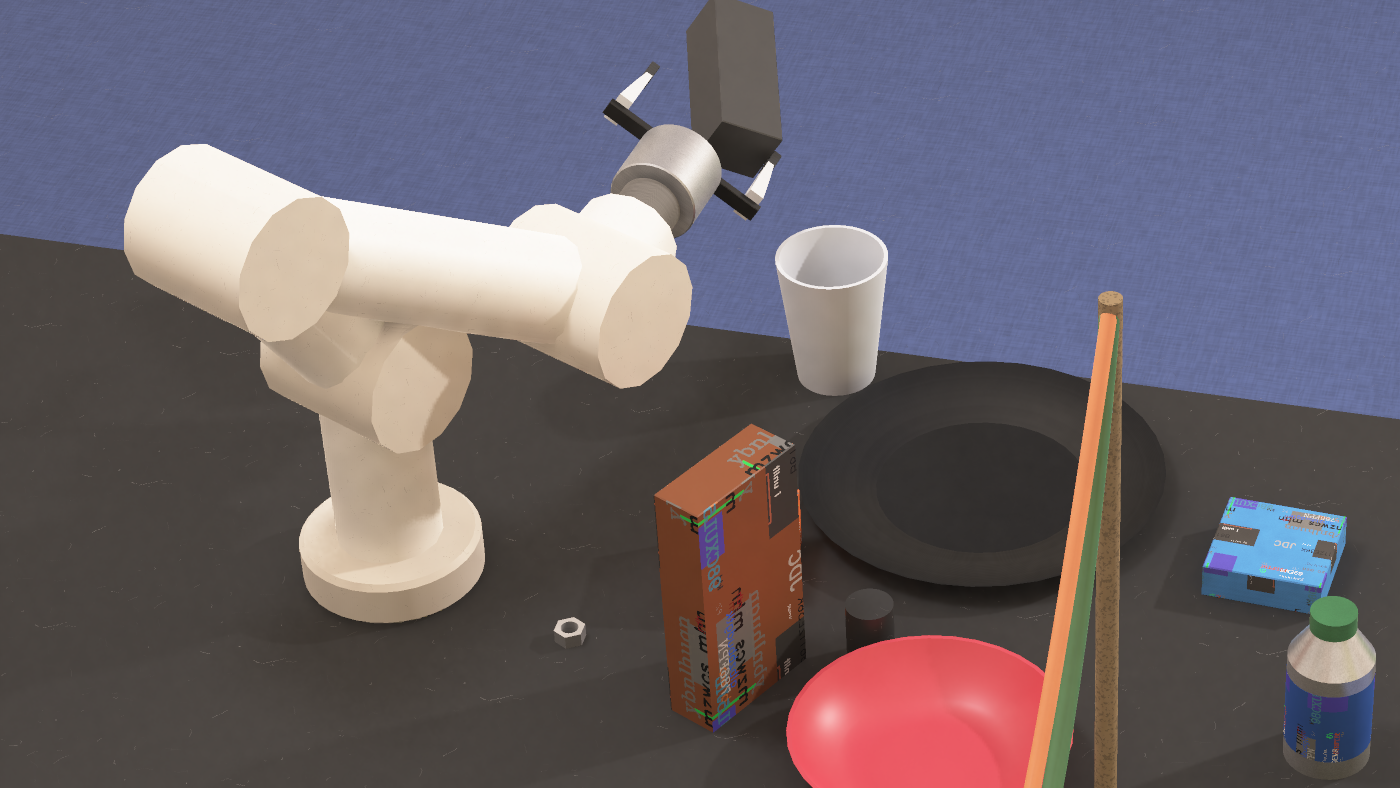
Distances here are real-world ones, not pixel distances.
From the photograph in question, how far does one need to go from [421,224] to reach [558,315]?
0.124 meters

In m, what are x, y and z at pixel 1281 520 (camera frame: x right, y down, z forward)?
(0.401, 0.087, 2.574)

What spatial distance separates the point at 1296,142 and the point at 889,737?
2305mm

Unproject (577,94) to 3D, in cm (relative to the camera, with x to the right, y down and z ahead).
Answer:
(-15.7, -38.4, 479.3)

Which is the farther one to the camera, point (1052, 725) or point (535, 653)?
point (535, 653)

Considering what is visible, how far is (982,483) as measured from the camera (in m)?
2.661

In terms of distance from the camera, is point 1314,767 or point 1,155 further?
point 1,155

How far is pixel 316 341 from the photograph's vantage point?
7.953ft

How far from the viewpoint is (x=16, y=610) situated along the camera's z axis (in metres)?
2.615

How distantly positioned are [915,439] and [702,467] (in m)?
0.343

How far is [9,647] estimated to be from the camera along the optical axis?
2.583 metres

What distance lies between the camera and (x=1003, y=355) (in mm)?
4286

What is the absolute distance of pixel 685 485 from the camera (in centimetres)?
238.7

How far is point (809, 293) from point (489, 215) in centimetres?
191.8

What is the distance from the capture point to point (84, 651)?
257.5 cm

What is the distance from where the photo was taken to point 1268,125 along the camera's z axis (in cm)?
464.2

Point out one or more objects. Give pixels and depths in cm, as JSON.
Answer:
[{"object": "cup", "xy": [833, 305], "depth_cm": 270.0}, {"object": "nut", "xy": [569, 632], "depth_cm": 256.1}]

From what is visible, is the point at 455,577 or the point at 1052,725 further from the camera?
the point at 455,577
